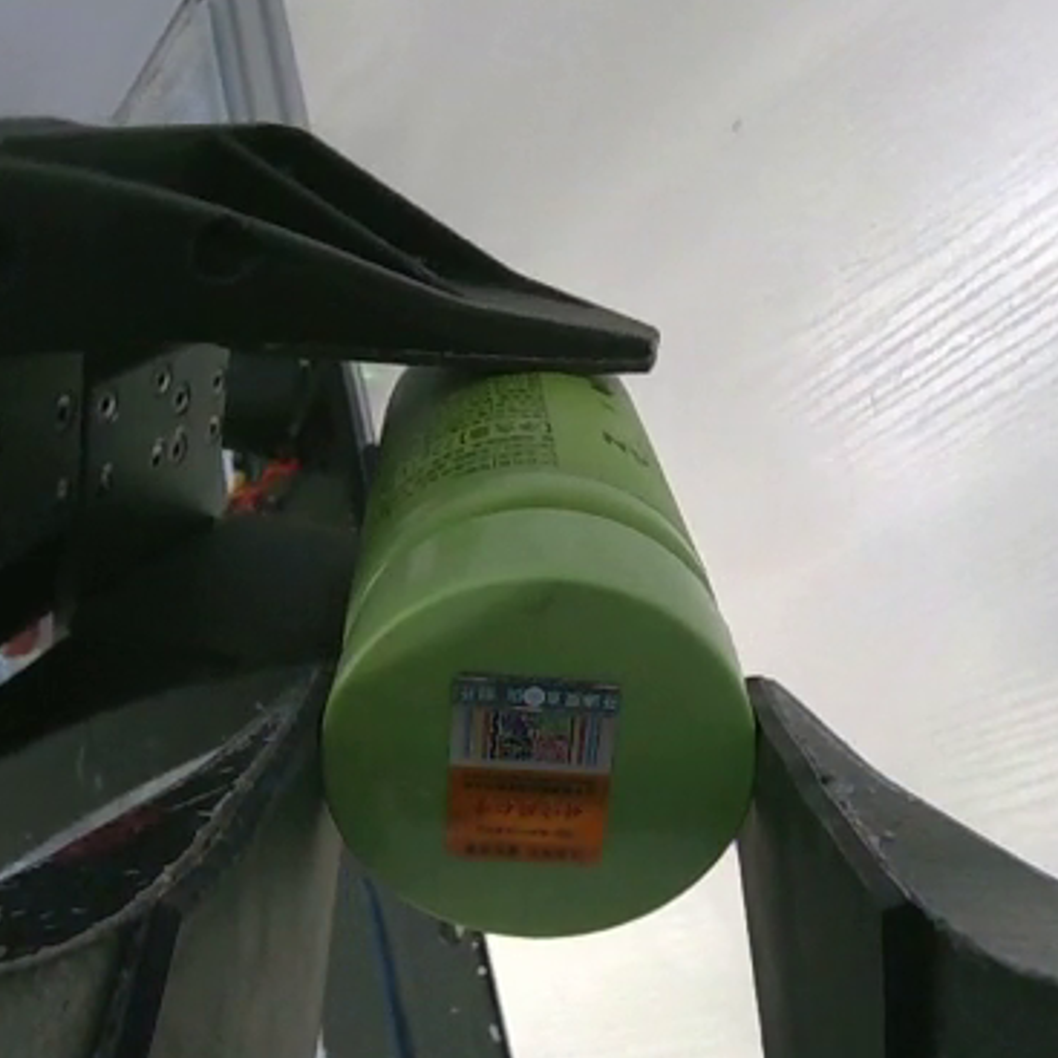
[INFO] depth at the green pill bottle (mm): 123
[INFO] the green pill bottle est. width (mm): 42
